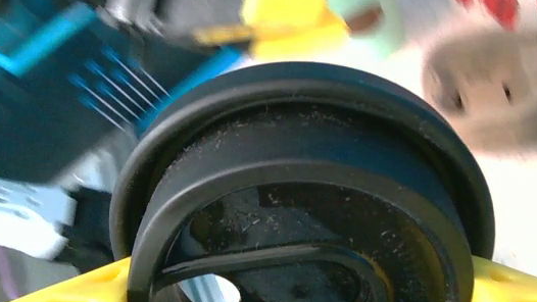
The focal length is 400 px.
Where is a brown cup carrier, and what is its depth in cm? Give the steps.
Position in the image: (508, 89)
Opposite edges: (522, 33), (536, 139)
Size in pixels = sqrt((536 - 522)**2 + (139 - 33)**2) = 107 px
Actual size ~ 10.1 cm
Distance from the camera = focal length * actual size / size in pixels = 400 * 10.1 / 107 = 37.8 cm
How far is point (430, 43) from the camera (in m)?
0.556
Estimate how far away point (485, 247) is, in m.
0.088
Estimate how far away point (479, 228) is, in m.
0.086
